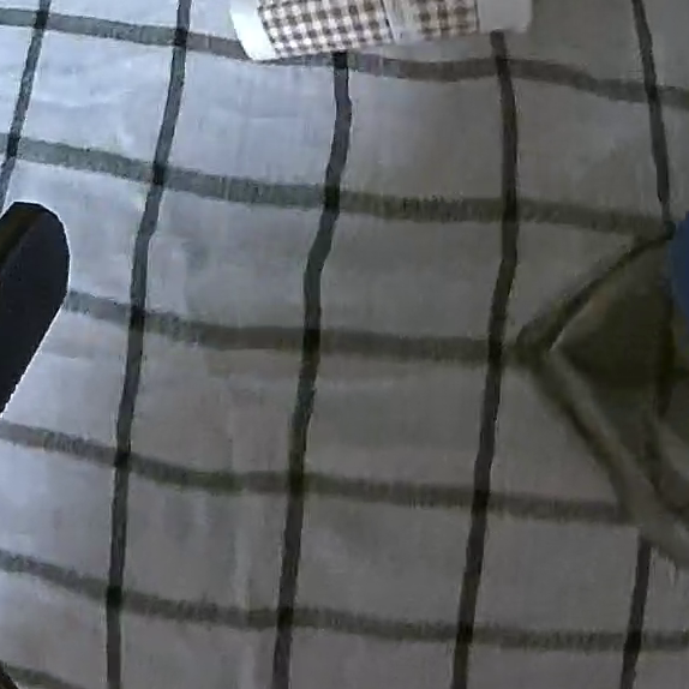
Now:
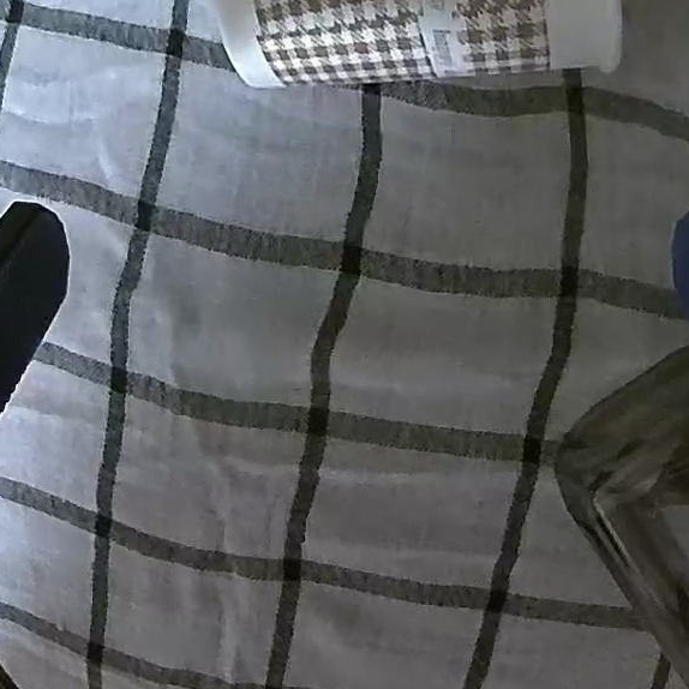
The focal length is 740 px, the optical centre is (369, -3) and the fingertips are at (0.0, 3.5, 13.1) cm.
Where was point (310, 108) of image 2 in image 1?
[292, 82]
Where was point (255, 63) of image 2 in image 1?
[255, 32]
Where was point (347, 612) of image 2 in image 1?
[349, 521]
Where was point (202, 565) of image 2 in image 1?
[213, 487]
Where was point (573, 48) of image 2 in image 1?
[494, 5]
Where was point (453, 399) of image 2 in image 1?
[426, 306]
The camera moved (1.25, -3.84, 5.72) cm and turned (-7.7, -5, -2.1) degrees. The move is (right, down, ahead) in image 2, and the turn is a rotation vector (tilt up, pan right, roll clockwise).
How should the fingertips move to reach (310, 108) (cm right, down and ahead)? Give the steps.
Match in image 1: (292, 82)
Lens distortion: small
Without the rotation = (292, 82) rotated by (7.7, 5, 2.1) degrees = (356, -20)
Shift in y = -20 - 108 = -128 px
Pixels from centre = -20 - (-3) = -17 px
Depth = (focal length * move down - pixels from centre * move ahead) / shift = (740 * (-3.84) - (-17) * 5.72) / (-128) = (-2841.6 - (-97.24)) / (-128) = -2744.36 / (-128) = 21.4 cm
Right of the camera = (x - centre x) * depth / focal length = (310 - 369) * 21.4 / 740 = -1.7 cm
Down from the camera = (y - centre y) * depth / focal length = (108 - (-3)) * 21.4 / 740 = 3.2 cm
Offset = (right, down, depth) - fingertips = (-1.7, 3.2, 21.4) - (0.0, 3.5, 13.1) = (-1.7, -0.3, 8.3) cm
Between the fingers? no
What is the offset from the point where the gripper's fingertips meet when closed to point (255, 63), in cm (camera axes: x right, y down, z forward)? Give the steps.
Match in image 1: (255, 32)
Lens distortion: small
Without the rotation = (255, 32) rotated by (7.7, 5, 2.1) degrees = (321, -71)
Shift in y = -71 - 63 = -134 px
Pixels from centre = -71 - (-3) = -68 px
Depth = (focal length * move down - pixels from centre * move ahead) / shift = (740 * (-3.84) - (-68) * 5.72) / (-134) = (-2841.6 - (-388.96)) / (-134) = -2452.64 / (-134) = 18.3 cm
Right of the camera = (x - centre x) * depth / focal length = (255 - 369) * 18.3 / 740 = -2.8 cm
Down from the camera = (y - centre y) * depth / focal length = (63 - (-3)) * 18.3 / 740 = 1.6 cm
Offset = (right, down, depth) - fingertips = (-2.8, 1.6, 18.3) - (0.0, 3.5, 13.1) = (-2.8, -1.9, 5.2) cm
Between the fingers? no
